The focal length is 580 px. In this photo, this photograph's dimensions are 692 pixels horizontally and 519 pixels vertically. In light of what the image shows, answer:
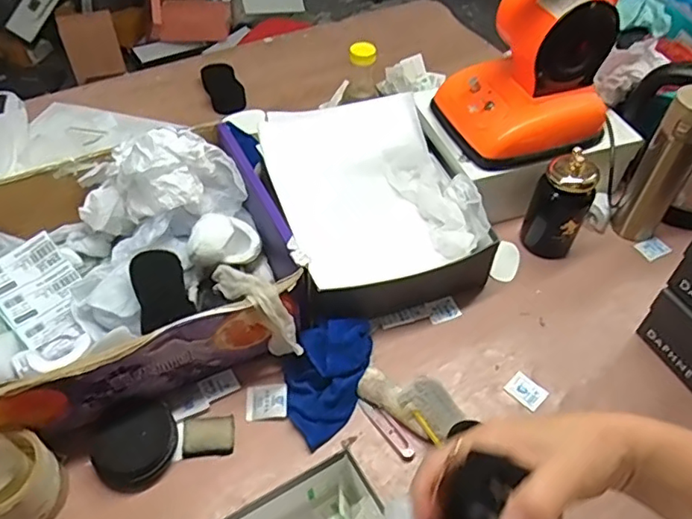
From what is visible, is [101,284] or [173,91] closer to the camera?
[101,284]

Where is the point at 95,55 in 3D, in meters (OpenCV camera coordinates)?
(-0.917, -0.745, 2.110)

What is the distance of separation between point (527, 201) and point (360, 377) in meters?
0.365

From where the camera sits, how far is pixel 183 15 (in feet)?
7.465

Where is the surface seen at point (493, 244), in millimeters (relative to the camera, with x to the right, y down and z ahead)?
(195, -20, 766)

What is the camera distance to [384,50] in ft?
4.111

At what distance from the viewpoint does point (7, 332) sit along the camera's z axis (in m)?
0.720

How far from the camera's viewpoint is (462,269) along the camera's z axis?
0.805 m

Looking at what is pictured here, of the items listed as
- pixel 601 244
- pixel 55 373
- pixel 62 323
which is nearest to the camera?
pixel 55 373

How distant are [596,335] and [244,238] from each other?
48.7 cm

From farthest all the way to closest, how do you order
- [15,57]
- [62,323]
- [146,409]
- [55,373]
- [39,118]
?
1. [15,57]
2. [39,118]
3. [62,323]
4. [146,409]
5. [55,373]

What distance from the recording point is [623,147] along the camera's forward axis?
857 millimetres

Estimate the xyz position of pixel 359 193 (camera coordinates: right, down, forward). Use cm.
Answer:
(2.1, -9.8, 86.0)

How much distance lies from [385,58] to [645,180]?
626 millimetres

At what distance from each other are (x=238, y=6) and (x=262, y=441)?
2.048 metres

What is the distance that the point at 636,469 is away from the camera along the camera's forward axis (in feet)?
1.154

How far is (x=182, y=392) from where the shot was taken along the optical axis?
70.8cm

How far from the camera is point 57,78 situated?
2.274 metres

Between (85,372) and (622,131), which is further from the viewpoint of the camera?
(622,131)

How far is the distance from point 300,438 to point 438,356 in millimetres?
207

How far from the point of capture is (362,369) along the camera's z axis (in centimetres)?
71.1

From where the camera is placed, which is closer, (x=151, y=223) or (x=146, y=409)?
(x=146, y=409)

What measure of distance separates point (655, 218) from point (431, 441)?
1.619 ft
